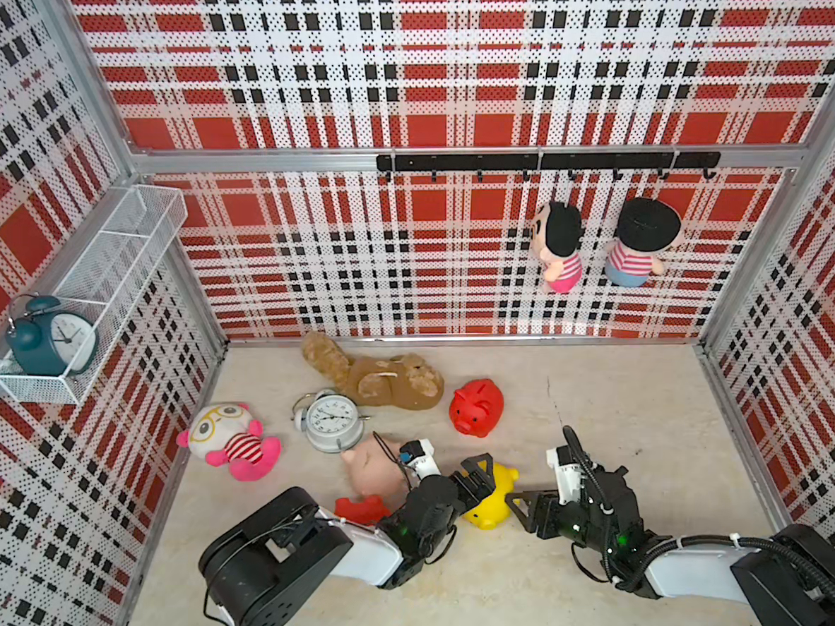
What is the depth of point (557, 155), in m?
0.897
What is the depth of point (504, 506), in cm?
87.8
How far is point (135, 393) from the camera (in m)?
0.958
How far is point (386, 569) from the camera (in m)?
0.666
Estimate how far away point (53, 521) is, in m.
0.751
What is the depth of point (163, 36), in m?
0.780
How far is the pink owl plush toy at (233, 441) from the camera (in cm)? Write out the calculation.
Endpoints: (217, 466), (249, 416)
Actual span: about 11.4 cm
Apparent span = sqrt((249 - 217)^2 + (466 - 416)^2) = 59 px
Focal length: about 520 px
Depth = focal length * actual span / apparent span = 520 * 11.4 / 59 = 100.5 cm
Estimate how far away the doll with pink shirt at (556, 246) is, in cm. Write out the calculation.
Endpoints: (555, 201), (558, 292)
Actual span: about 17.0 cm
Apparent span = sqrt((558 - 555)^2 + (292 - 201)^2) = 91 px
Depth = focal length * actual span / apparent span = 520 * 17.0 / 91 = 97.1 cm
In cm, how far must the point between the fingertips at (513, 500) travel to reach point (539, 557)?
11.4
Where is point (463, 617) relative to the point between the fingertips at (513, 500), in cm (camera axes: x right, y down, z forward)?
-9.0, 17.8, -5.9
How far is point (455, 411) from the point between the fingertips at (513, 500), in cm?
22.0
